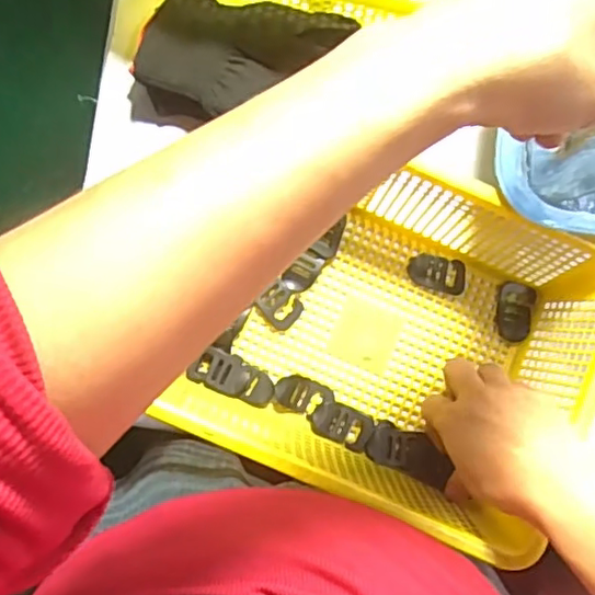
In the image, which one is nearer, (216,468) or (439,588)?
(439,588)

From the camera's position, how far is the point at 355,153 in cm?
18.2

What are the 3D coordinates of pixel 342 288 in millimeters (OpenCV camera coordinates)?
(33, -6, 481)

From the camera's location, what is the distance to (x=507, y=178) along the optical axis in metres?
0.397

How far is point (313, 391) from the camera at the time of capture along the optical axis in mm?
469

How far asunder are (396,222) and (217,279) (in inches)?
12.98

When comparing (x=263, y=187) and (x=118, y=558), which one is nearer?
(x=263, y=187)

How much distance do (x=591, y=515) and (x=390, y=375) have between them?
185 millimetres

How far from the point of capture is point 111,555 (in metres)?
0.326

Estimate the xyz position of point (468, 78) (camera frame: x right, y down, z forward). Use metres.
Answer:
(0.049, -0.063, 0.189)

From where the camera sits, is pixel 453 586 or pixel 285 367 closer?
pixel 453 586

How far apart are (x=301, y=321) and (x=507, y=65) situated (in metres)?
0.300

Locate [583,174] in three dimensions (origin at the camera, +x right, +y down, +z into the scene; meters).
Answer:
(0.191, -0.082, 0.442)

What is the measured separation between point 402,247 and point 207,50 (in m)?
0.198

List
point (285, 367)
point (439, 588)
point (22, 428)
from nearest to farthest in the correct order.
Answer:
1. point (22, 428)
2. point (439, 588)
3. point (285, 367)

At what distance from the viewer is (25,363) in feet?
0.498

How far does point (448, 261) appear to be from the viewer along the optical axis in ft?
1.590

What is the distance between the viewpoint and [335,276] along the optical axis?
48.2 cm

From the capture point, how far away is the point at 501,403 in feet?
1.262

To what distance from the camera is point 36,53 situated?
1.430 metres

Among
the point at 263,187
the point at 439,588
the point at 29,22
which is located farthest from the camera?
the point at 29,22

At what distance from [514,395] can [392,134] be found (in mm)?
253
